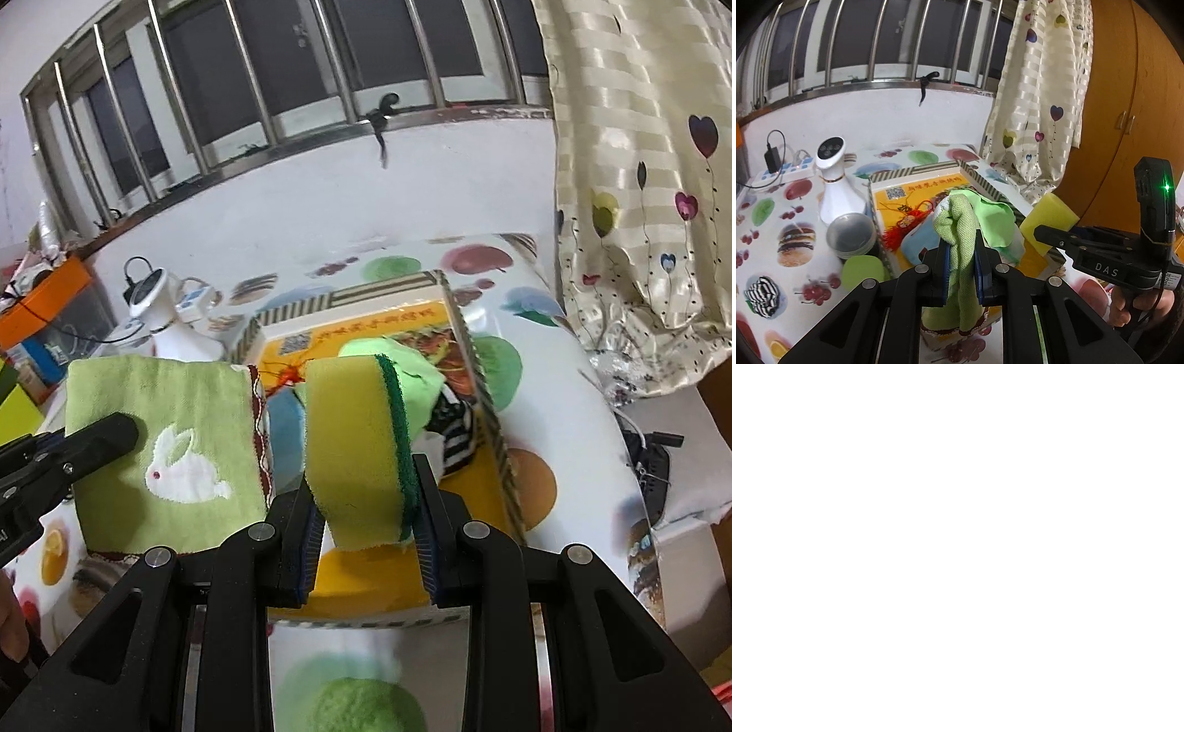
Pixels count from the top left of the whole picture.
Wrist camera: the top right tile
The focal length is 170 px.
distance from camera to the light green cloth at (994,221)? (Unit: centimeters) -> 26.5 centimeters
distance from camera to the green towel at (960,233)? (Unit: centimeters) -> 9.4 centimeters
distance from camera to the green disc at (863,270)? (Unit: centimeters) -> 14.3 centimeters
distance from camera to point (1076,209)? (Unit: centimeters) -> 81.2 centimeters
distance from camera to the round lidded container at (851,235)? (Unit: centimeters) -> 17.6 centimeters
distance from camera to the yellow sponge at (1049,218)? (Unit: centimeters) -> 16.4 centimeters
